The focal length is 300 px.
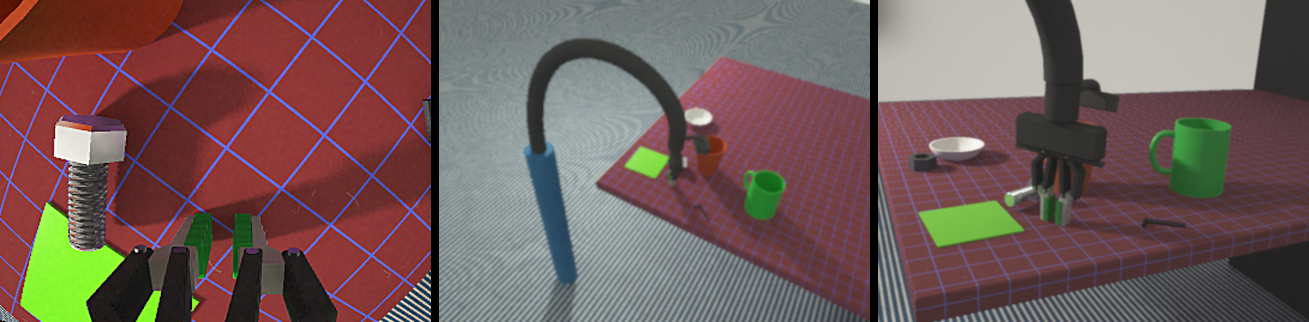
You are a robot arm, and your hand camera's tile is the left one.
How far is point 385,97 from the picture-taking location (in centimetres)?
12.5

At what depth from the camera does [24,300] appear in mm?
181

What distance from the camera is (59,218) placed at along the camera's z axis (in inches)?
6.22

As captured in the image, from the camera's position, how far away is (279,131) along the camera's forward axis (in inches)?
5.31

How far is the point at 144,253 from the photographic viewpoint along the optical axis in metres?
0.106

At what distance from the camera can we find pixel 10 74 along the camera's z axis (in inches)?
5.74

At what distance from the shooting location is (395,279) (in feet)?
0.472

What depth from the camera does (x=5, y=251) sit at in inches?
6.87

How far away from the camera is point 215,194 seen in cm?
14.5
